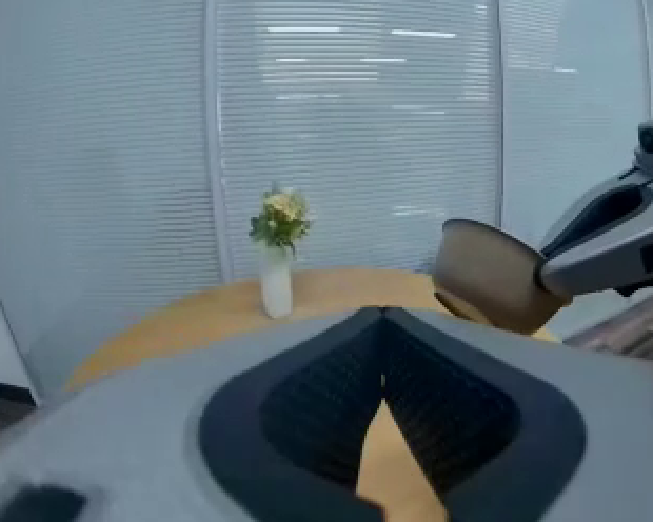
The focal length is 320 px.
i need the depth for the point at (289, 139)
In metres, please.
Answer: That's 1.011 m.
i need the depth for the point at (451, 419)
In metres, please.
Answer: That's 0.083 m.
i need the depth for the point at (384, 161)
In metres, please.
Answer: That's 1.068 m.
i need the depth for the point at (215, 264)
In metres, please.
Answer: That's 1.158 m.
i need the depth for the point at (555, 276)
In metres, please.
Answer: That's 0.162 m.
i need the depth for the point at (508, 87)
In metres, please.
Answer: That's 0.983 m.
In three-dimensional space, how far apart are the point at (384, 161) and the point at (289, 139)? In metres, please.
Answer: 0.344 m
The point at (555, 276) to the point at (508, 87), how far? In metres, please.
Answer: Around 1.215 m.
